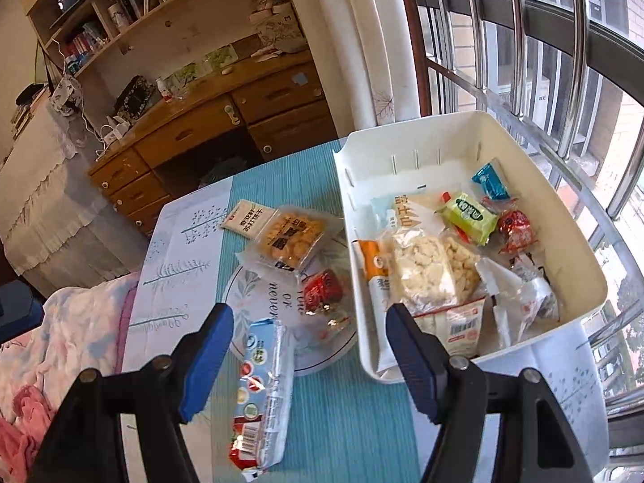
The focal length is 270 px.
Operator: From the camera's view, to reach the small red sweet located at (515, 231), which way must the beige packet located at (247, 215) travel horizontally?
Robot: Right
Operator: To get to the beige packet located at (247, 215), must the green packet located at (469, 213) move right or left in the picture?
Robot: Left
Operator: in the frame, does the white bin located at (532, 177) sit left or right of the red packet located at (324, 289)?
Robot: Right
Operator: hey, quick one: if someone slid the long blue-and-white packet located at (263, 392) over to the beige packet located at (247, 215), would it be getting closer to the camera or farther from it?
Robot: Farther
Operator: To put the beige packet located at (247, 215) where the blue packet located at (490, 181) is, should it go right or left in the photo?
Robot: Right
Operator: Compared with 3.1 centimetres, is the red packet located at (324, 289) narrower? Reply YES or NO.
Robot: NO
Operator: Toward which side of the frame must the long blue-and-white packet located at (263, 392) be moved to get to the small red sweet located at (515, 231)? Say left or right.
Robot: Right
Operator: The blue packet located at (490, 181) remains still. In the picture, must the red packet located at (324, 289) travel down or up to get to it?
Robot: Up
